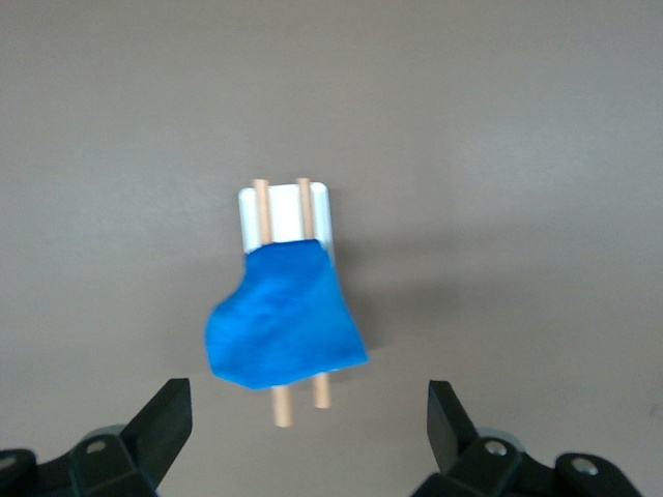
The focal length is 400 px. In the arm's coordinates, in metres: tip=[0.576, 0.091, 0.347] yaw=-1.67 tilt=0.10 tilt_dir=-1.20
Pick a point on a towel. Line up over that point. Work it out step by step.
Towel: at (282, 331)
Where the gripper would land: (303, 310)
Offset right in the image ≈ -0.019 m
Offset up in the image ≈ -0.018 m
Image right, in the arm's axes = (cos(yaw), sin(yaw)) = (cos(-1.67), sin(-1.67)) = (-0.099, -0.995)
Image up, in the arm's axes = (-sin(yaw), cos(yaw)) = (0.995, -0.099)
Move = offset right × image right + offset up × image up = -0.019 × (-0.099, -0.995) + (-0.018) × (0.995, -0.099) = (-0.016, 0.021) m
Goal = tip + move = (0.576, 0.091) + (-0.016, 0.021) = (0.560, 0.112) m
Length of the move = √((-0.016)² + 0.021²) = 0.026 m
Lined up before the move (within 0.02 m)? 0.026 ≥ 0.02, so no
